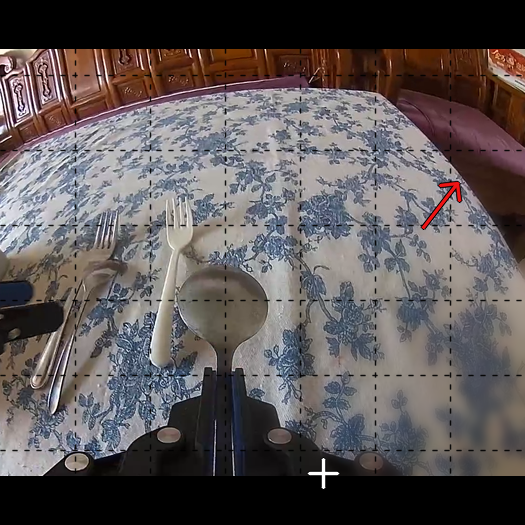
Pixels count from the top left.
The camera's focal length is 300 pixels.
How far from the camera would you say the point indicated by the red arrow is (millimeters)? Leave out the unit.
298
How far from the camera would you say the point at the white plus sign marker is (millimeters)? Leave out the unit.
59
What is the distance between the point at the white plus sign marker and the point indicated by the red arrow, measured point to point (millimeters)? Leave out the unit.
365
